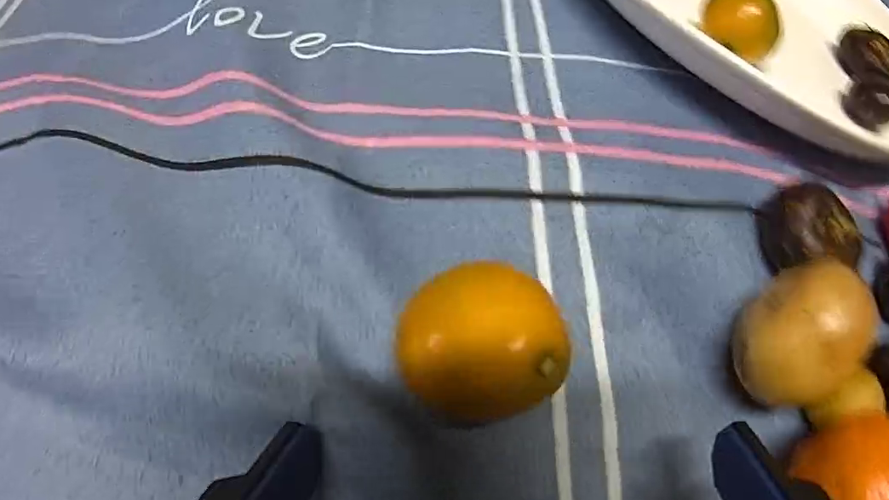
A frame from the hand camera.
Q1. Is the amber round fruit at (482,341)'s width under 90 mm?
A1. yes

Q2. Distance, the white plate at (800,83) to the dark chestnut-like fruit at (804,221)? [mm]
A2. 117 mm or so.

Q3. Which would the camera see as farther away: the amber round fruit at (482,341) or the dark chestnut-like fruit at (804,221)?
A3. The dark chestnut-like fruit is farther.

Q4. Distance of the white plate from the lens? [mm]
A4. Somewhere near 225 mm.

